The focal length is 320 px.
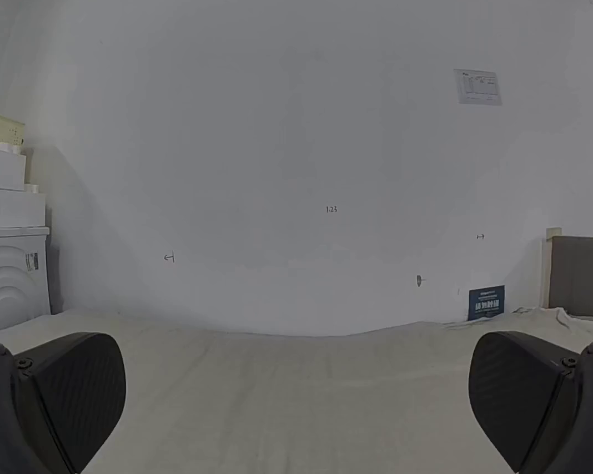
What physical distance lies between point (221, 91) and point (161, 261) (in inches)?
29.06

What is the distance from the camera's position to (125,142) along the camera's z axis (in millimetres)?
1193

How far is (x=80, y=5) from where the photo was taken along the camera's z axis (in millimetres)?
1157

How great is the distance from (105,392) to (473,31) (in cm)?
164.7

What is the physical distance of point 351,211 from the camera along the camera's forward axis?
3.818 feet

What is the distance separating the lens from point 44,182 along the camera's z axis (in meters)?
1.23

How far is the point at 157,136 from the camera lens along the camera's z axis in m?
1.18

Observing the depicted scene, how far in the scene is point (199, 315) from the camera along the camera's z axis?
1.22 meters

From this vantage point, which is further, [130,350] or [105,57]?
[105,57]

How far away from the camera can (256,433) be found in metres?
0.55

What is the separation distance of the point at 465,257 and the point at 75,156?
1775 millimetres

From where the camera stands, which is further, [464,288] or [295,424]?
[464,288]

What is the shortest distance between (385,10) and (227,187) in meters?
1.04

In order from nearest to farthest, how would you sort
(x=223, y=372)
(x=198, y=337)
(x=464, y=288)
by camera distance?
(x=223, y=372)
(x=198, y=337)
(x=464, y=288)

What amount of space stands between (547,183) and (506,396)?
1.51 m

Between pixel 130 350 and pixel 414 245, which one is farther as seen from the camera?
pixel 414 245

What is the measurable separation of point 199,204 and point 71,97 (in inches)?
36.02

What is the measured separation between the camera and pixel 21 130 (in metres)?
1.09

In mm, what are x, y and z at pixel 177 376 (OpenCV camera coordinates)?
(-308, 377, 754)

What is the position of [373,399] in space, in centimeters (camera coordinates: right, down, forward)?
(17.4, 38.2, 66.2)

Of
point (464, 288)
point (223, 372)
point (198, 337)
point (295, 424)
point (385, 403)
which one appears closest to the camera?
point (295, 424)

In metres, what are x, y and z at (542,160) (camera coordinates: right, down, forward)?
(1.108, -0.294, 1.104)

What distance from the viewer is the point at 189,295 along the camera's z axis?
3.991ft
